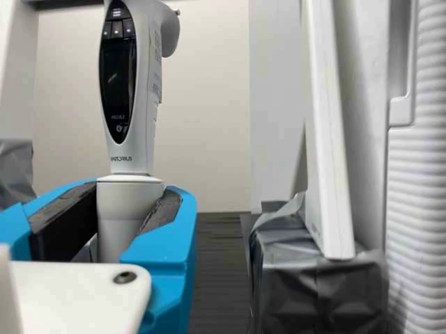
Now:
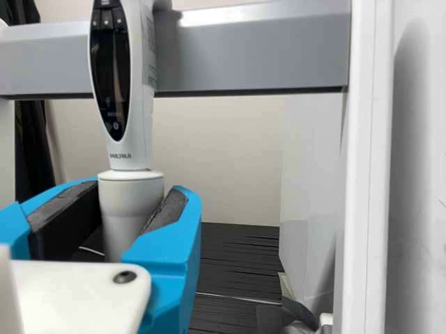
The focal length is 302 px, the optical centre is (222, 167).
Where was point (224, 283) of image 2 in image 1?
[203, 245]
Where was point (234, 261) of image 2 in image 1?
[209, 233]
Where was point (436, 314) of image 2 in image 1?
[374, 115]
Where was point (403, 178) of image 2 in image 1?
[343, 46]
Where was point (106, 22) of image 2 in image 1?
moved
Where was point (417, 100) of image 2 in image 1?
out of view
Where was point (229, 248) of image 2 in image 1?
[203, 228]
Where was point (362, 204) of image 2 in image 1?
[318, 35]
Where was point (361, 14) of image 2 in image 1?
out of view
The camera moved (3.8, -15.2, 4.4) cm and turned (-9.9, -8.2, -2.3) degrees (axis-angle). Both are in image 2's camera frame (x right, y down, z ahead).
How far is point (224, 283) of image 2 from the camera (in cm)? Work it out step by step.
Match in image 1: (203, 245)
Lens distortion: small
With the camera's turn undone = (203, 245) rotated by (9.9, 8.2, 2.3) degrees = (244, 191)
Parallax in y = 191 − 283 = -92 px
Pixels from centre = 191 − 167 = 24 px
Depth = (focal length × move down − pixels from centre × move ahead) ÷ parallax = (302 × (-15.2) − 24 × 4.4) ÷ (-92) = (-4590.4 − 105.6) ÷ (-92) = -4696 ÷ (-92) = 51.0 cm
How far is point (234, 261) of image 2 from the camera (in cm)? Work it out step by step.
Match in image 1: (209, 233)
Lens distortion: small
With the camera's turn undone = (209, 233) rotated by (9.9, 8.2, 2.3) degrees = (251, 180)
Parallax in y = 180 − 261 = -81 px
Pixels from centre = 180 − 167 = 13 px
Depth = (focal length × move down − pixels from centre × move ahead) ÷ parallax = (302 × (-15.2) − 13 × 4.4) ÷ (-81) = (-4590.4 − 57.2) ÷ (-81) = -4647.6 ÷ (-81) = 57.4 cm
